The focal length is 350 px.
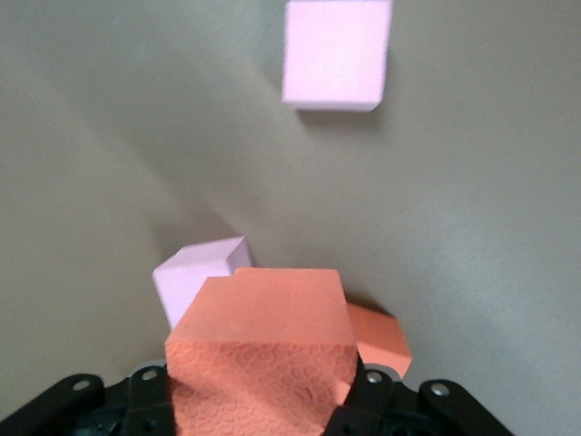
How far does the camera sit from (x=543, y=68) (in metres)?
0.26

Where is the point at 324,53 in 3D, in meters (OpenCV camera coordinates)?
(0.019, -0.104, 0.217)

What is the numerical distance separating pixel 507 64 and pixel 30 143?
1.319 feet

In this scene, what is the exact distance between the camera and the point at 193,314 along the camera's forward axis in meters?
0.12

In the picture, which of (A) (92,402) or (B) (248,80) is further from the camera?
(B) (248,80)

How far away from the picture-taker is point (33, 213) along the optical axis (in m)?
0.33

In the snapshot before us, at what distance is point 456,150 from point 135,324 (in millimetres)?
335

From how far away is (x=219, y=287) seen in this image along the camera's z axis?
0.14 meters

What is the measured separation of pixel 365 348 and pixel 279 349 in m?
0.17

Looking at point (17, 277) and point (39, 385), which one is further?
point (39, 385)

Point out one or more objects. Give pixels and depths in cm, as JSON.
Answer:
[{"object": "orange block", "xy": [263, 354], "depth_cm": 11.0}]

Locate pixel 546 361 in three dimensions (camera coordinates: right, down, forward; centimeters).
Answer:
(23.0, 12.8, 31.8)

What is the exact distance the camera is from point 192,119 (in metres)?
0.29

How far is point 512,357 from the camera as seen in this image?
1.050 ft

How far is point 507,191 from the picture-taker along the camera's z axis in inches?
11.20

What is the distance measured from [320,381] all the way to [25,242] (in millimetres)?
349

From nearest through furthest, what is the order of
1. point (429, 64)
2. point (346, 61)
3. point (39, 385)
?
point (346, 61), point (429, 64), point (39, 385)

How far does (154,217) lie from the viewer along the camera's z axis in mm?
318
